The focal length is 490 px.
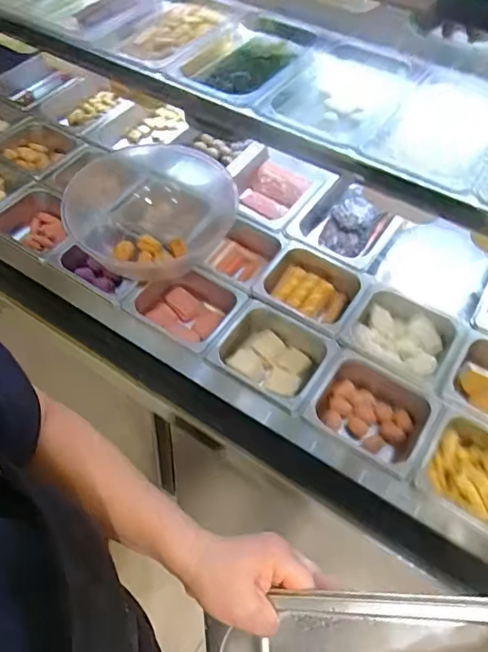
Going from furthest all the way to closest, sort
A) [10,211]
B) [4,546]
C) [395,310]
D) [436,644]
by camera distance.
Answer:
[10,211], [395,310], [436,644], [4,546]

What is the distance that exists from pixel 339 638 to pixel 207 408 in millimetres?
408

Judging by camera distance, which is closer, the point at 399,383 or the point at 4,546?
the point at 4,546

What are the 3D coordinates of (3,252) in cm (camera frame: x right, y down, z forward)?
(-45.2, -13.6, 88.9)

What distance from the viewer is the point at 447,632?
385 millimetres

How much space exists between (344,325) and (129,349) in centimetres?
36.7

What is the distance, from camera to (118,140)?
3.924 feet

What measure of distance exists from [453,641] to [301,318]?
0.548m

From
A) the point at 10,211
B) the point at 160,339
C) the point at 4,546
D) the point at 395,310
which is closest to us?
the point at 4,546

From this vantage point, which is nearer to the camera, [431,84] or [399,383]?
[399,383]

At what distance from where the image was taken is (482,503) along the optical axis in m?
0.735

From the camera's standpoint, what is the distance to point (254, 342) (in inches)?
34.91

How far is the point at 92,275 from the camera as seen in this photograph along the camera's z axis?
0.945 metres

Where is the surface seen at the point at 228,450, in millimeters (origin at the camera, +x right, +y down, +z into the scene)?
(-27, 193, 755)

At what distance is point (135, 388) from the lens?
2.573ft

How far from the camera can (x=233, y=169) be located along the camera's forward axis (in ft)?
3.659

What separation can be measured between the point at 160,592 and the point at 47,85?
4.643 feet

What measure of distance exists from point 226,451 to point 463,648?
427mm

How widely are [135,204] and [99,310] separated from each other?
0.258 meters

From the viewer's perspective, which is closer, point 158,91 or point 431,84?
point 158,91

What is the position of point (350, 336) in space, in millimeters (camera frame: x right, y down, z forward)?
(178, 20, 862)

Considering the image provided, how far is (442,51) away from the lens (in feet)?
3.191

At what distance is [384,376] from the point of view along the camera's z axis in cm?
84.0
